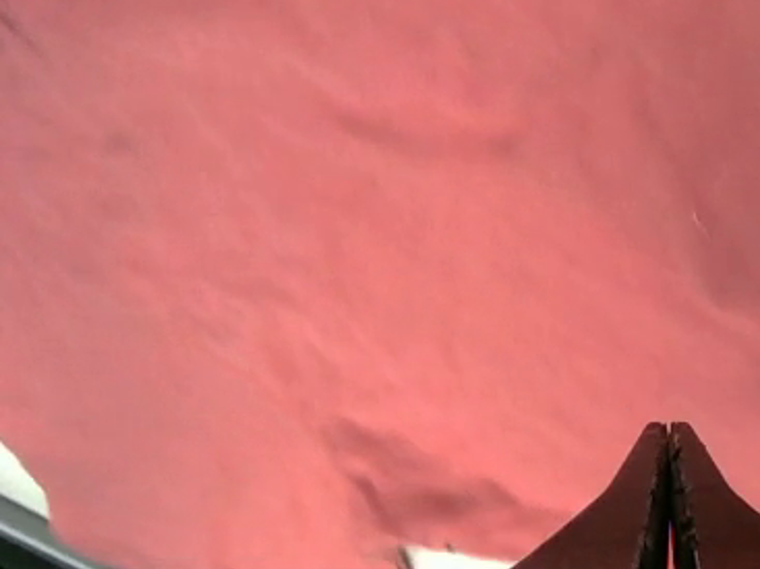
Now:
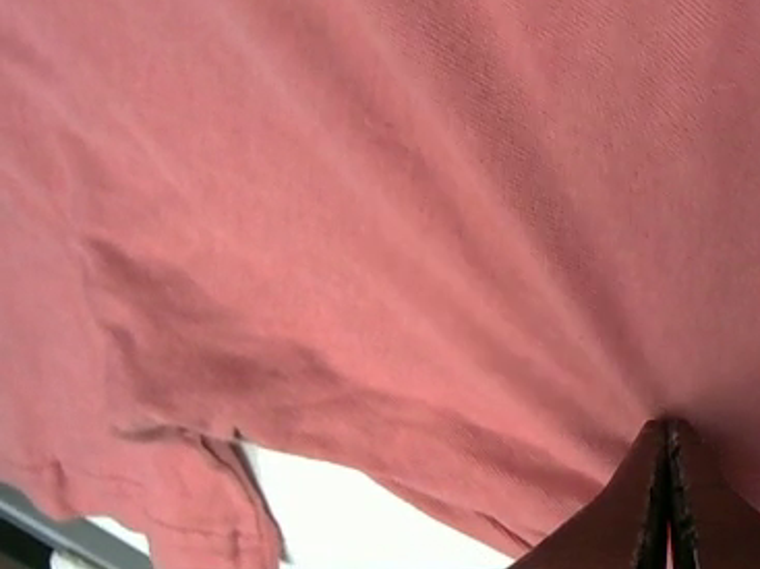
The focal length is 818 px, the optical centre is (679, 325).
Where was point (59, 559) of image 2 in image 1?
out of view
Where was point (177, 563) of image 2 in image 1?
out of view
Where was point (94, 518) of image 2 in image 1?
out of view
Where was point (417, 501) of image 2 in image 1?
out of view
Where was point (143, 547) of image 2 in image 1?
out of view
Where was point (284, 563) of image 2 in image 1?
out of view
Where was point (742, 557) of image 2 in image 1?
on the gripper
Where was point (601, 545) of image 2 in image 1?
on the gripper
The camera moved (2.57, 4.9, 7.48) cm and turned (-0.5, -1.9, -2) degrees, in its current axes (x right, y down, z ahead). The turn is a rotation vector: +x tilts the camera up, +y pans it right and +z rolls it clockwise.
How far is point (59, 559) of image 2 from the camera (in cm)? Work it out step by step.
In image 1: out of view, so can't triangulate
Depth by eye ≈ 29.0 cm
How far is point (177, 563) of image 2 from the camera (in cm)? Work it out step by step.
In image 1: out of view, so can't triangulate
Depth by eye ≈ 24.2 cm
